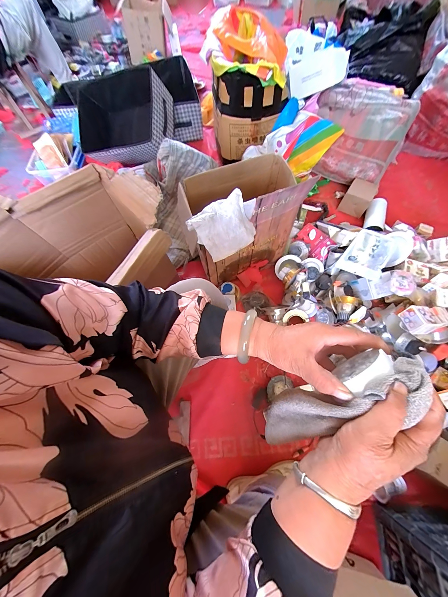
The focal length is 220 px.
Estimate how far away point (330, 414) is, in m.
0.219
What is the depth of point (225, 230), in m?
0.448
